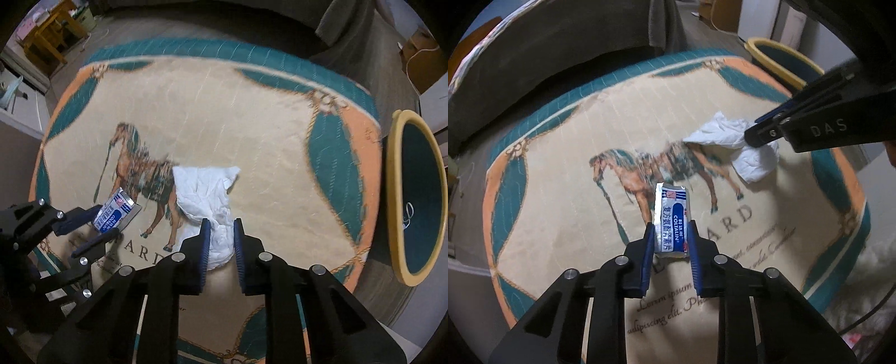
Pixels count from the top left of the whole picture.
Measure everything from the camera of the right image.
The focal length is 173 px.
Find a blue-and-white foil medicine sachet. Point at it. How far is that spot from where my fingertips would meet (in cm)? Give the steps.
Where the fingertips would meet: pixel (672, 230), depth ≈ 13.1 cm
Blue-and-white foil medicine sachet: pixel (672, 222), depth ≈ 12.3 cm
Ahead = object depth - fingertip depth = 12.3 - 13.1 = -0.8 cm
Right of the fingertips ≈ 0.0 cm
Down from the fingertips ≈ -0.8 cm
Total distance = √(ahead² + right² + down²) = √((-0.8)² + 0.0² + (-0.8)²) = 1.1 cm
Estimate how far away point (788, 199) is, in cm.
13.9
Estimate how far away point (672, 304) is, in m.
0.109
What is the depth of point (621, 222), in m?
0.138
